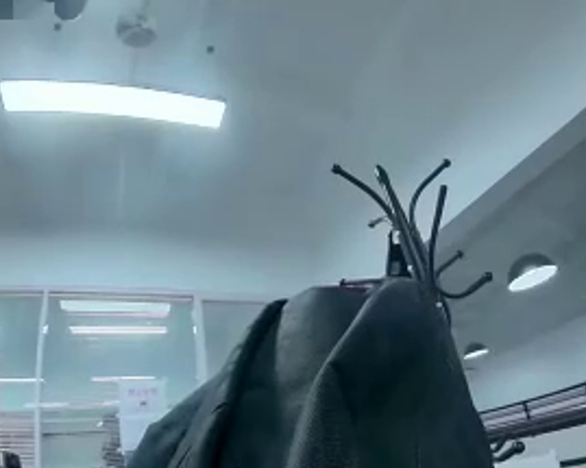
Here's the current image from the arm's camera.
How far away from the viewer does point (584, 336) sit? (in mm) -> Approx. 4674mm
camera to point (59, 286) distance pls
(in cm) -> Approx. 200.3cm
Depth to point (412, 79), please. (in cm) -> Approx. 235.0cm
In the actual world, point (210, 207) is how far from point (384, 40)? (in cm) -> Approx. 192.7cm
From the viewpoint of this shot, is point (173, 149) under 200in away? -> Yes
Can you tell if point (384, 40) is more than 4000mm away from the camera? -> No
